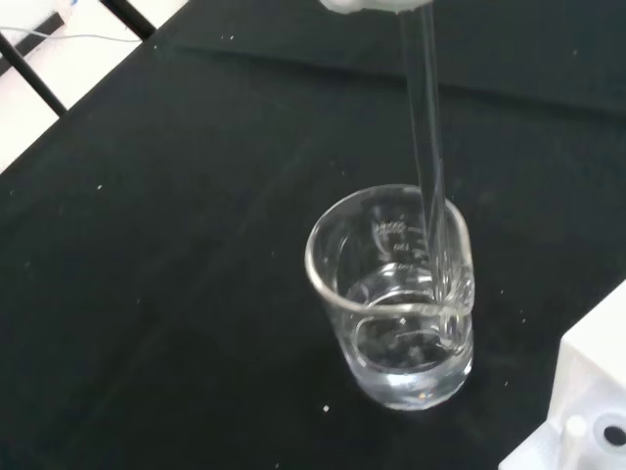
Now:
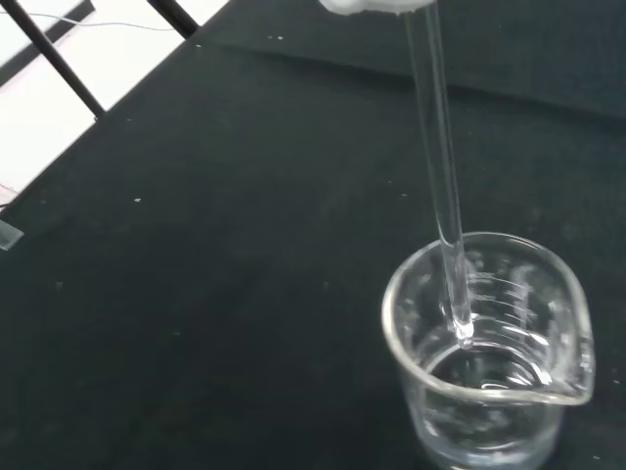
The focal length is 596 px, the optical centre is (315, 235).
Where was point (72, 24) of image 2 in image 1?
[42, 38]
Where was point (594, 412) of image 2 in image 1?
[504, 347]
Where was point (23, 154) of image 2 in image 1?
out of view
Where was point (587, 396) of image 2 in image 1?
[471, 307]
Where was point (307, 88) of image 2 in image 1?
[258, 81]
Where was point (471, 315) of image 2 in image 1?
[393, 264]
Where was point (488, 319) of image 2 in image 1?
[407, 267]
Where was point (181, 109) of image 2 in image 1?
[141, 104]
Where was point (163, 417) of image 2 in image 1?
[126, 376]
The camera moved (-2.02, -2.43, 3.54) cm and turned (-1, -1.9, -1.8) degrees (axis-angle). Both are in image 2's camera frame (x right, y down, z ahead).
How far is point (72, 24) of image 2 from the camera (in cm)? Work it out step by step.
In image 1: (42, 38)
Lens distortion: small
With the camera's turn undone = (42, 38) rotated by (1, 1.9, 1.8) degrees = (70, 21)
Disparity in y = 21 − 24 = -3 px, too small to triangulate
Depth ≈ 215.3 cm
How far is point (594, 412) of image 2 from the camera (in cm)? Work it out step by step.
In image 1: (504, 347)
Lens distortion: small
With the camera's turn undone = (504, 347) rotated by (1, 1.9, 1.8) degrees = (522, 344)
Disparity in x = 522 − 594 = -72 px
Pixels from centre = 522 − 315 = 207 px
Depth = (focal length × move right − pixels from centre × move ahead) / disparity = (596 × (-2.02) − 207 × 3.54) / (-72) = (-1203.92 − 732.78) / (-72) = -1936.7 / (-72) = 26.9 cm
